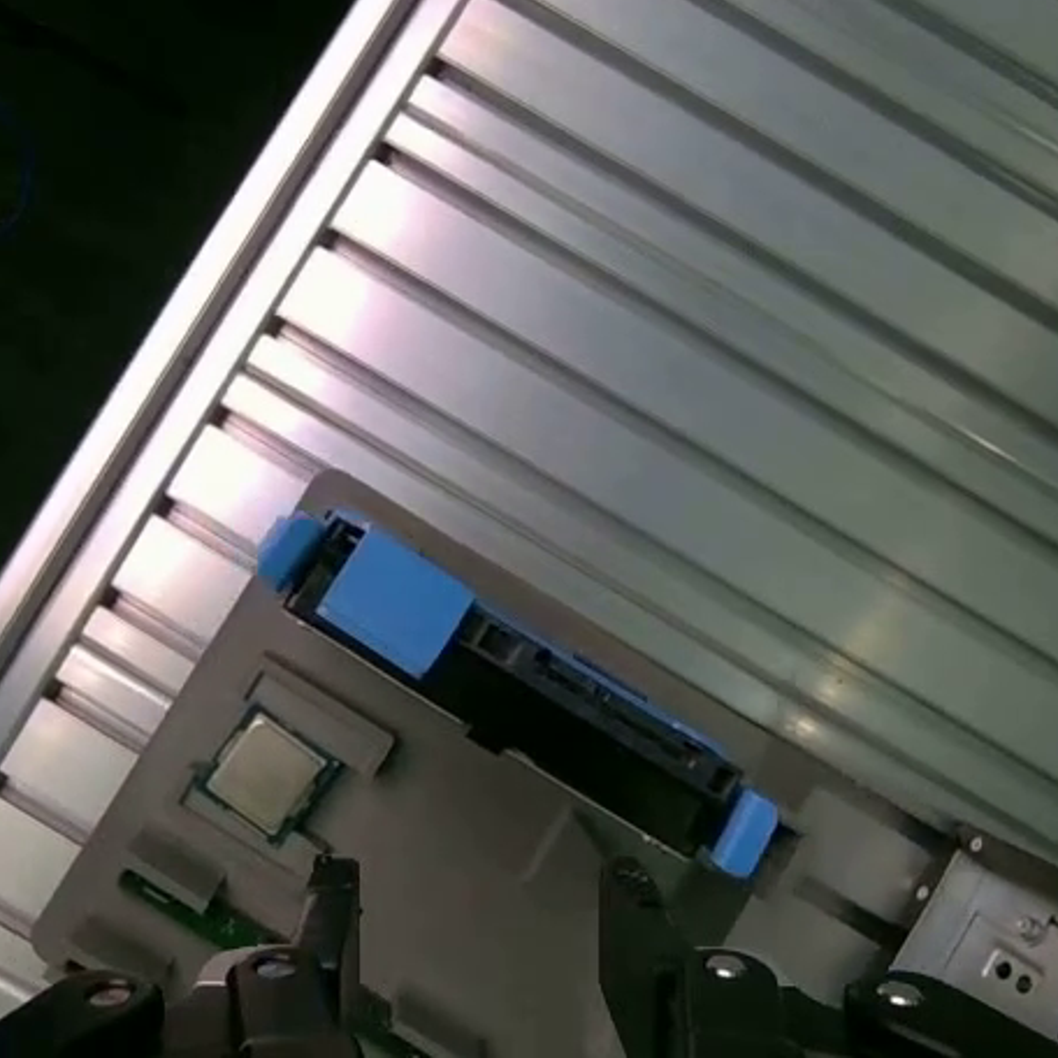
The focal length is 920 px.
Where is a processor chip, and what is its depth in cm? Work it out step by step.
Position in the image: (267, 773)
Opposite edges: (225, 747), (309, 804)
Size in the image = sqrt((309 - 225)**2 + (804 - 747)**2) = 102 px
Real size ~ 3.6 cm
Depth = focal length * real size / size in the image = 920 * 3.6 / 102 = 32.5 cm
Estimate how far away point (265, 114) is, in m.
1.184
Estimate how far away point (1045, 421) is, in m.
0.354
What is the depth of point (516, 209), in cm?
35.3
